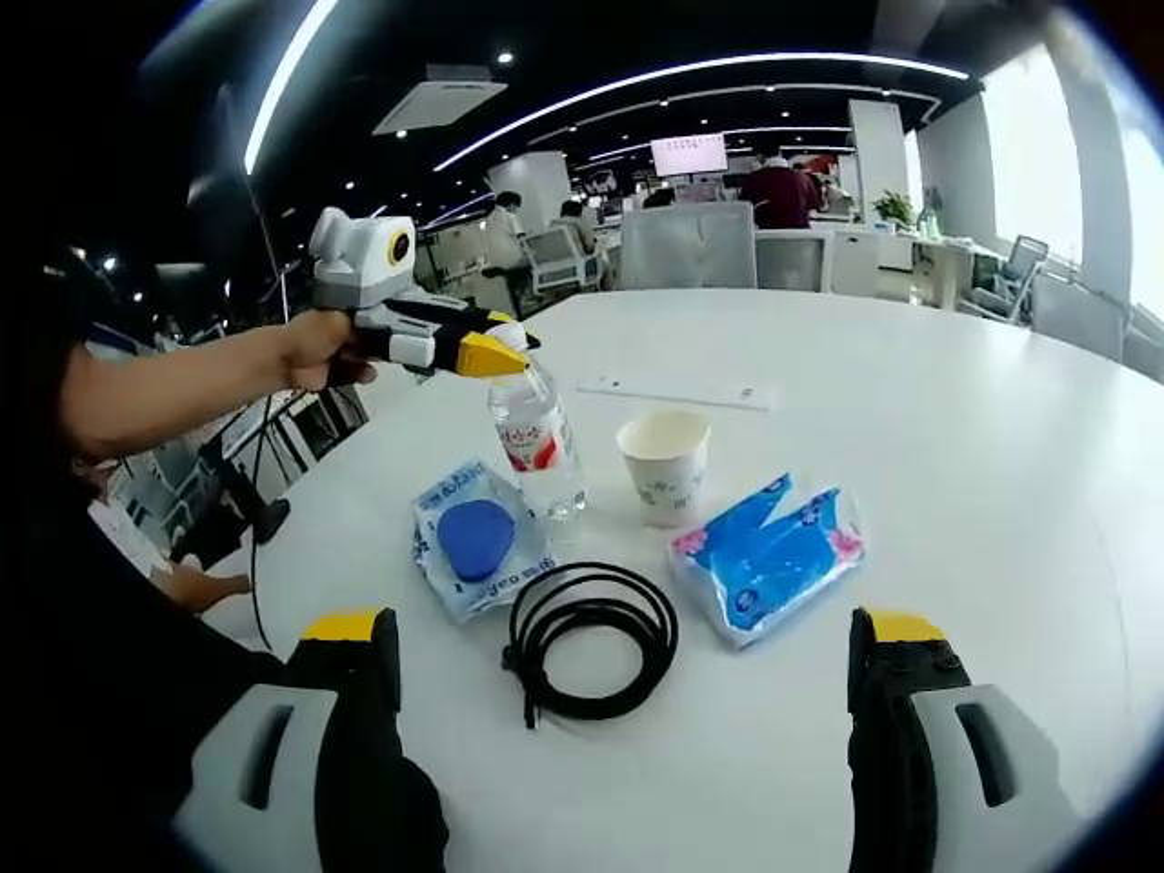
[request] I'm about to grab the bottle. How wide is it? Tell me briefly.
[reply] My estimate is 52 mm.
[request] the paper cup how wide
Tell me briefly.
[reply] 61 mm
[request] how far between the bottle @ (528,410) and the paper cup @ (664,444)
Tell me briefly.
[reply] Best guess: 118 mm.
[request] real length of the paper cup? Tell me briefly.
[reply] It measures roughly 102 mm.
[request] How far into the scene is the bottle, counting from the camera? Tell me briefly.
[reply] About 273 mm.
